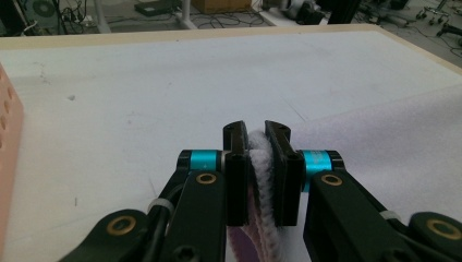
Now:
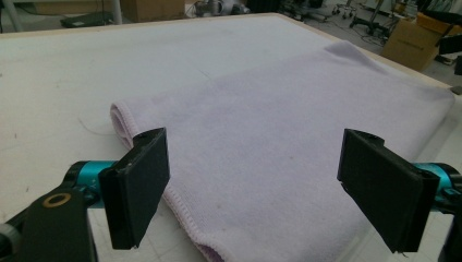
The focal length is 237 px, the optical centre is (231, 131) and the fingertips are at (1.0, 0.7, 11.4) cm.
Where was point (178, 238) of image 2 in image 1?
out of view
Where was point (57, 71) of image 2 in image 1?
[130, 95]
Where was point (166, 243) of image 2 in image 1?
out of view
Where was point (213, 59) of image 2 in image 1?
[308, 93]
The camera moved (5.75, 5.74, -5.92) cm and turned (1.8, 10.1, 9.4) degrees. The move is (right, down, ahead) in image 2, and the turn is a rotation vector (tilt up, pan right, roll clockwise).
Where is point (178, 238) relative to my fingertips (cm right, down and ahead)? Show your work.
In image 1: out of view, so can't triangulate
Depth by eye: about 13.9 cm
Right of the camera = (x - centre x) * depth / focal length = (178 - 231) * 13.9 / 237 = -3.1 cm
Down from the camera = (y - centre y) * depth / focal length = (238 - 131) * 13.9 / 237 = 6.3 cm
Offset = (right, down, depth) - fingertips = (-3.1, 6.3, 13.9) - (1.0, 0.7, 11.4) = (-4.1, 5.6, 2.5) cm
Would closing now pinch that exact spot? no
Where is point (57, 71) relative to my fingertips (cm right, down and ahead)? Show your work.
In image 1: (130, 95)
Lens distortion: small
Without the rotation = (130, 95) rotated by (-1.8, -10.1, -9.4) degrees = (72, 122)
Disparity in y = 122 - 71 = 51 px
Pixels from centre = 122 - 131 = -9 px
Depth = (focal length * move down - pixels from centre * move ahead) / disparity = (237 * 5.74 - (-9) * (-5.92)) / 51 = (1360.38 - 53.28) / 51 = 1307.1 / 51 = 25.6 cm
Right of the camera: about -19.0 cm
Down from the camera: about -6.5 cm
Offset = (right, down, depth) - fingertips = (-19.0, -6.5, 25.6) - (1.0, 0.7, 11.4) = (-20.0, -7.2, 14.2) cm
Would closing now pinch that exact spot? no
